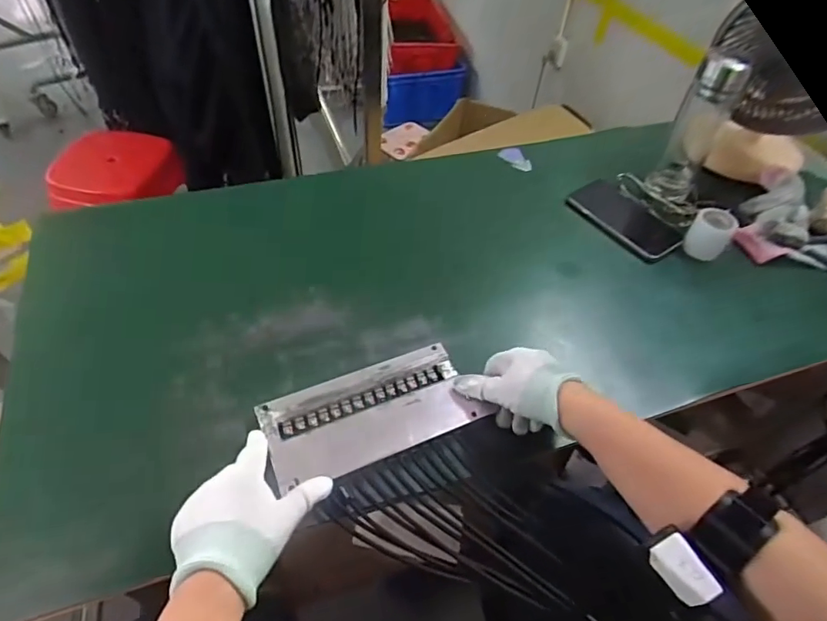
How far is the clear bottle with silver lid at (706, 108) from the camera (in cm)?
71.4
